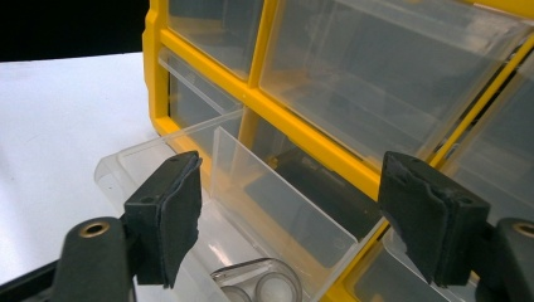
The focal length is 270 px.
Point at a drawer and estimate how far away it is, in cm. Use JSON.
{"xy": [380, 66], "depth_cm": 13.1}
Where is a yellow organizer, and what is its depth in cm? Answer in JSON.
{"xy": [270, 57], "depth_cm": 17.7}
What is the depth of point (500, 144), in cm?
10.8
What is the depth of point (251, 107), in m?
0.19
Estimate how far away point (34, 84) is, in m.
0.34
